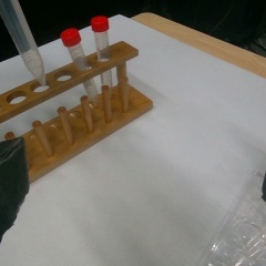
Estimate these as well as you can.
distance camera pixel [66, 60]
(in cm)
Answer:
47.0 cm.
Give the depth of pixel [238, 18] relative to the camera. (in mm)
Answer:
1450 mm.
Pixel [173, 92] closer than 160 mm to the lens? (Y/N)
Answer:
N.
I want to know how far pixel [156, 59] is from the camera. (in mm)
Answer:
461 mm.
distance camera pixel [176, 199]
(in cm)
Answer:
27.0 cm.
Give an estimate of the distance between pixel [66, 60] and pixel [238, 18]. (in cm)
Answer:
134.7 cm.
